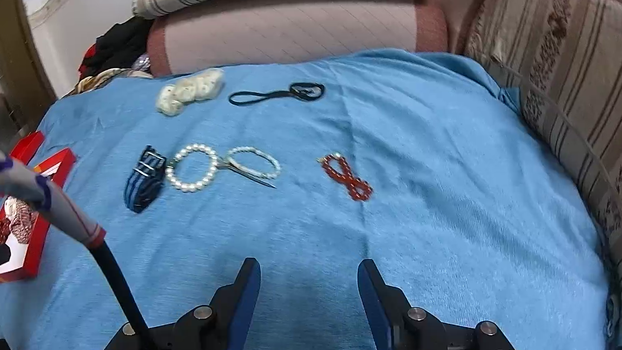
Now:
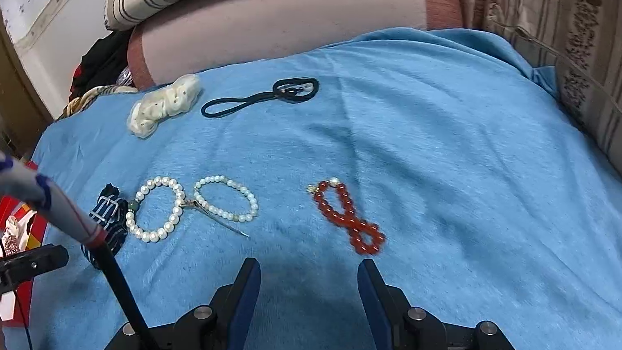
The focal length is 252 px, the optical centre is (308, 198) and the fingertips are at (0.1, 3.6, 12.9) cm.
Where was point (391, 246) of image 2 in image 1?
[376, 197]
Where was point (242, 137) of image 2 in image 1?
[265, 122]
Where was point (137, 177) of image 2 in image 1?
[171, 144]
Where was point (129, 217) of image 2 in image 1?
[169, 172]
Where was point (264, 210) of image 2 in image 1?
[286, 172]
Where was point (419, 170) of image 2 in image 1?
[397, 151]
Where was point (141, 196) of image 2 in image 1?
[181, 157]
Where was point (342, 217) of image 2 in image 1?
[343, 177]
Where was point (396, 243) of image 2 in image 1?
[380, 194]
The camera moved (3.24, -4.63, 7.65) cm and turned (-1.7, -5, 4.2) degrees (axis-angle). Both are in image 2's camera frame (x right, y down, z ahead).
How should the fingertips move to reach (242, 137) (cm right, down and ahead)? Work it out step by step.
In image 1: (265, 122)
Lens distortion: small
With the camera's turn undone = (265, 122) rotated by (1.7, 5, -4.2) degrees = (281, 117)
Shift in x = 281 - 242 = 39 px
Pixels from centre = 281 - 308 = -27 px
Depth = (focal length * move right - pixels from centre * move ahead) / shift = (252 * 3.24 - (-27) * 7.65) / 39 = (816.48 - (-206.55)) / 39 = 1023.03 / 39 = 26.2 cm
Right of the camera ≈ -7.2 cm
Down from the camera ≈ -6.6 cm
Offset = (right, down, depth) - fingertips = (-7.2, -6.6, 26.2) - (0.1, 3.6, 12.9) = (-7.3, -10.2, 13.3) cm
Between the fingers? no
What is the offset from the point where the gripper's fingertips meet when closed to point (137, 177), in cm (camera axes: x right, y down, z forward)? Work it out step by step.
In image 1: (171, 144)
Lens distortion: too large to triangulate
Depth by eye ≈ 25.6 cm
Right of the camera ≈ -20.9 cm
Down from the camera ≈ -2.6 cm
Offset = (right, down, depth) - fingertips = (-20.9, -2.6, 25.6) - (0.1, 3.6, 12.9) = (-21.0, -6.2, 12.7) cm
Between the fingers? no
